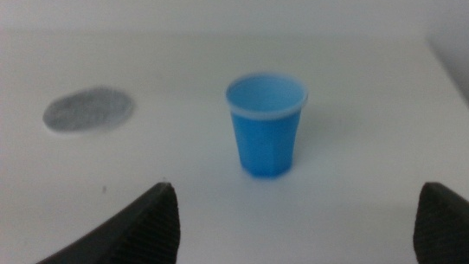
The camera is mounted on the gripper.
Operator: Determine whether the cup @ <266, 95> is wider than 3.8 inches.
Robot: no
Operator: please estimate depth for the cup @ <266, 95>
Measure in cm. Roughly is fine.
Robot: around 35 centimetres
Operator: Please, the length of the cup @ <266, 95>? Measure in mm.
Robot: around 95 millimetres
